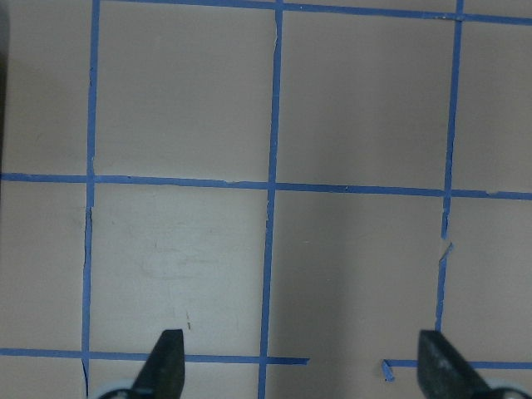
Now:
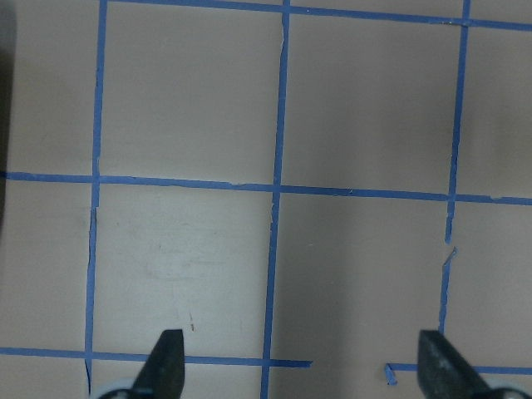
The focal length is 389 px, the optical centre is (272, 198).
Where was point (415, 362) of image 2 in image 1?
[413, 359]
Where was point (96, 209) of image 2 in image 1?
[91, 208]
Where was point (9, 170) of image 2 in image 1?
[4, 171]
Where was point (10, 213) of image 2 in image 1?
[5, 213]
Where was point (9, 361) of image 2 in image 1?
[7, 361]
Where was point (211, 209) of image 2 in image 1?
[206, 207]
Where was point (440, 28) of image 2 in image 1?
[433, 23]
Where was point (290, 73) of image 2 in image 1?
[284, 70]
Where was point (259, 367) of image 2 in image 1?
[257, 365]
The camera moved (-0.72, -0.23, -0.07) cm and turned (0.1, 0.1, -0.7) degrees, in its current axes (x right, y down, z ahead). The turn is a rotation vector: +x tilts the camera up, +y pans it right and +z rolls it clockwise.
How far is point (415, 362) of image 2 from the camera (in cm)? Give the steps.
Match in image 1: (413, 359)
Lens distortion: small
With the camera's turn undone = (413, 359) rotated by (-0.1, -0.1, 0.7) degrees = (410, 361)
Shift in x = 410 - 415 = -5 px, too small to triangulate
Estimated depth ≈ 54.8 cm
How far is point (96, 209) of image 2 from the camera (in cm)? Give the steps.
Match in image 1: (91, 208)
Lens distortion: small
With the camera's turn undone = (91, 208) rotated by (-0.1, -0.1, 0.7) degrees = (90, 206)
Shift in x = 90 - 96 = -6 px, too small to triangulate
Estimated depth ≈ 51.2 cm
